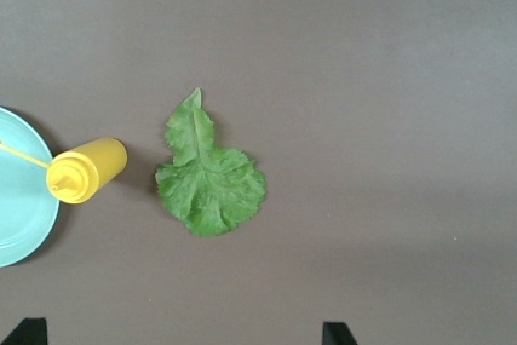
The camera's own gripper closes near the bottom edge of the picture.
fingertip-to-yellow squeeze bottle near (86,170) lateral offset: Left: 4 inches.
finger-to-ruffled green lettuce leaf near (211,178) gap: 15 inches.
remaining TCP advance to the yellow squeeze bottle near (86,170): 10 inches.
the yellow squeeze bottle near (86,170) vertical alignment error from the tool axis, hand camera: Up: 1 inch.
